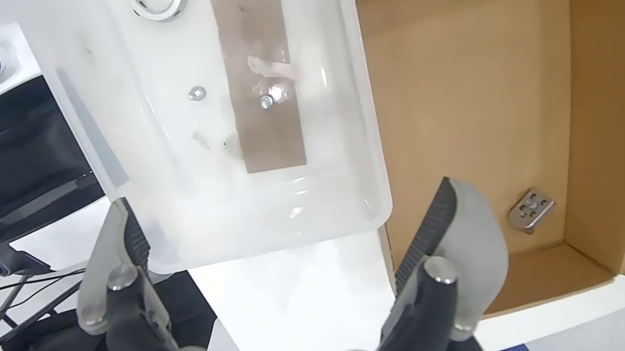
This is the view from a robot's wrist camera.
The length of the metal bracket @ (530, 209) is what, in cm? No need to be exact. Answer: close to 4 centimetres
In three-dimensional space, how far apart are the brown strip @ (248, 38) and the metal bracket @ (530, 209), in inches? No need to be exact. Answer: Somewhere around 13 inches.
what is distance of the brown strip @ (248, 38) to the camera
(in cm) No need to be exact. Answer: 25 centimetres, roughly.
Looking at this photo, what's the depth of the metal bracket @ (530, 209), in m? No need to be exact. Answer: Close to 0.29 metres.
